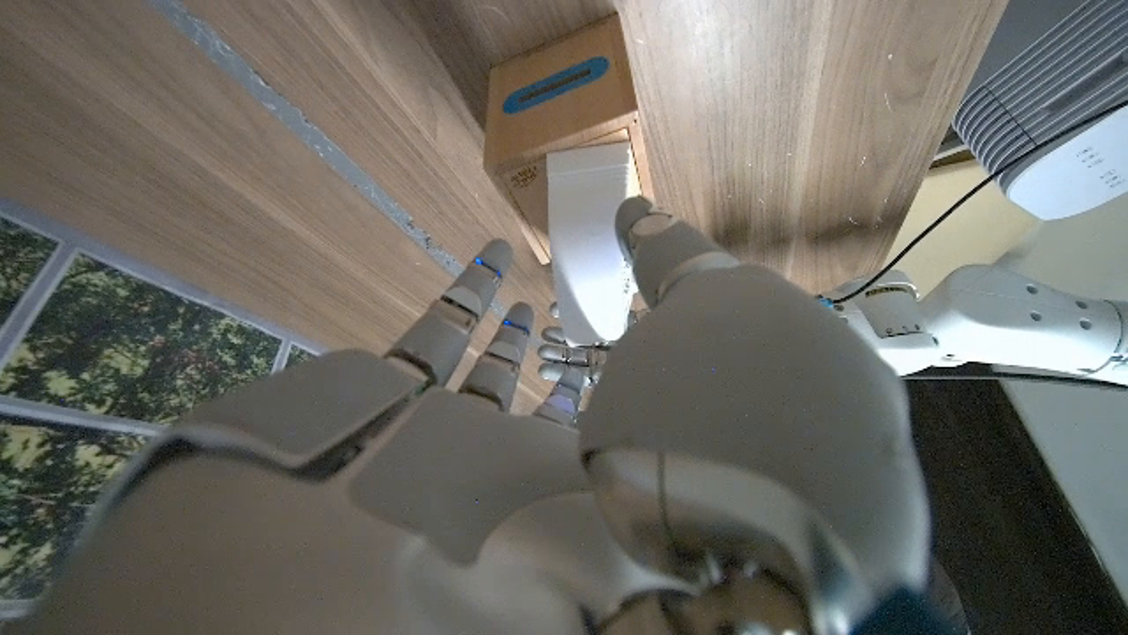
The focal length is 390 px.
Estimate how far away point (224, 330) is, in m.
0.46
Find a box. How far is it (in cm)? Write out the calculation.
Location: (561, 89)
Edge pixels: (492, 176), (636, 114)
Size in the image = sqrt((636 - 492)^2 + (176 - 114)^2) = 157 px
True size: about 8.3 cm
Depth = focal length * true size / size in the image = 390 * 8.3 / 157 = 20.6 cm
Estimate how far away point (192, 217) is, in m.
0.35
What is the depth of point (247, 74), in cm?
25.8
